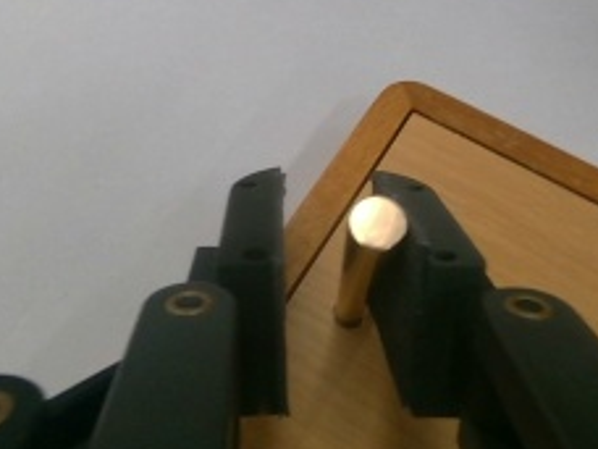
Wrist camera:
Q1. The shiny brass-coloured peg at <363, 263> and the spot at <489, 153>: which is further from the camera?
1. the spot at <489, 153>
2. the shiny brass-coloured peg at <363, 263>
A1. 1

Q2. quick q: the spot at <82, 227> under 34 cm from the cam?
1. No
2. Yes
A2. 2

Q3. Give the range difference of the spot at <510, 227> relative to the spot at <570, 334>.
1. 5 cm
2. 3 cm
A3. 1

Q4. What's the camera depth reading for the spot at <541, 98>?
1. 32 cm
2. 17 cm
A4. 2

Q5. Compare the depth of the spot at <580, 384> and the spot at <38, 124>; which is closer to the camera?
1. the spot at <38, 124>
2. the spot at <580, 384>
A5. 2

